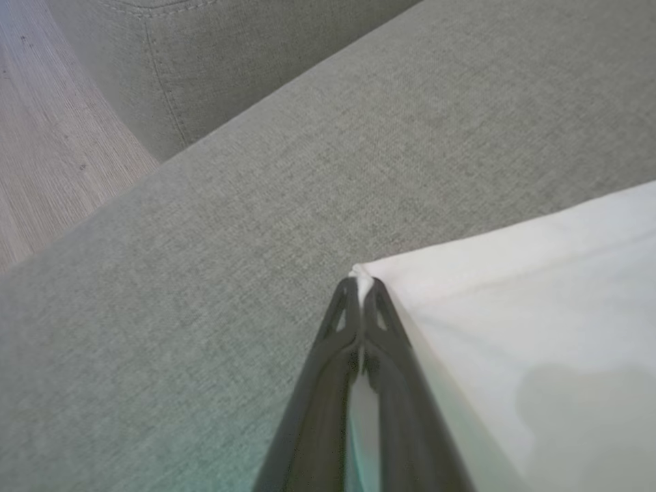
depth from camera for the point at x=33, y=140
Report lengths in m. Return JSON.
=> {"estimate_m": 0.598}
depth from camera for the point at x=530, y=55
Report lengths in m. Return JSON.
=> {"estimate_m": 0.130}
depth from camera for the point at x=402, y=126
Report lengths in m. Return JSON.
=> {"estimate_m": 0.127}
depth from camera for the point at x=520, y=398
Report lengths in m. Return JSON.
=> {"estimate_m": 0.084}
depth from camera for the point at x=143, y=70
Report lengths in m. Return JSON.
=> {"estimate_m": 0.234}
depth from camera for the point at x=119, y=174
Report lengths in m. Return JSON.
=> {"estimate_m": 0.565}
